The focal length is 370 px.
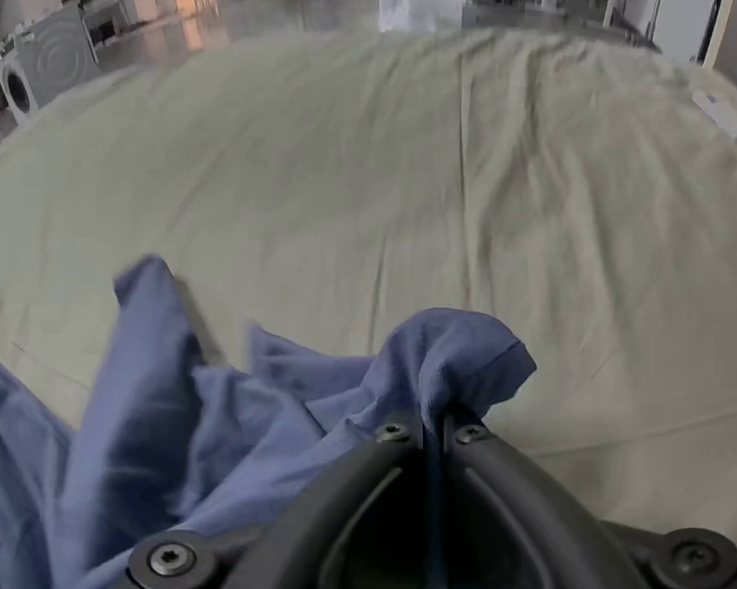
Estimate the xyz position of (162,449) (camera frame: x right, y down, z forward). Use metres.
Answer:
(-0.111, 0.083, 0.169)

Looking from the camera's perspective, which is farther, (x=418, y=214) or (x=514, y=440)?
(x=418, y=214)

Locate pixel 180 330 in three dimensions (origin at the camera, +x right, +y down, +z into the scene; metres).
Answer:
(-0.117, 0.024, 0.213)

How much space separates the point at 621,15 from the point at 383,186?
423.2 cm

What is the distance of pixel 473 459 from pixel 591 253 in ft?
0.717

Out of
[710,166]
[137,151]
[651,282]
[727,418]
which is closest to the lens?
[727,418]

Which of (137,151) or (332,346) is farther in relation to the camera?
(137,151)

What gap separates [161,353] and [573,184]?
34.1 centimetres

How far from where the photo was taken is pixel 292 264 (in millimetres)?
266

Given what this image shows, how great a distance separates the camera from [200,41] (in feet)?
10.134

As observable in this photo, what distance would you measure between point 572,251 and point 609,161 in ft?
0.475

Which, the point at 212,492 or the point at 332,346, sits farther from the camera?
the point at 332,346

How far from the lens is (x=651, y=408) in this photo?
16.5cm

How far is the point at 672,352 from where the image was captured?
0.179 metres

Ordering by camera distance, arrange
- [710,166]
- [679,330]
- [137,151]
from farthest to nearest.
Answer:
[137,151]
[710,166]
[679,330]

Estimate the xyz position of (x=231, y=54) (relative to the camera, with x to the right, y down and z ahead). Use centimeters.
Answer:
(-31.9, -49.6, 64.9)

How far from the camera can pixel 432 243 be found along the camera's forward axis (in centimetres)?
26.0

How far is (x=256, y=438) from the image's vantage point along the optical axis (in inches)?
7.05

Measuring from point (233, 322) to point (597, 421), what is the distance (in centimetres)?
23.4

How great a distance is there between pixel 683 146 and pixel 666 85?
0.779 feet

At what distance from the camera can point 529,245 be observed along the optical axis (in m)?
0.247

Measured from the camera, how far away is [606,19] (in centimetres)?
216.8

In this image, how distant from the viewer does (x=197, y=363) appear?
21.1cm
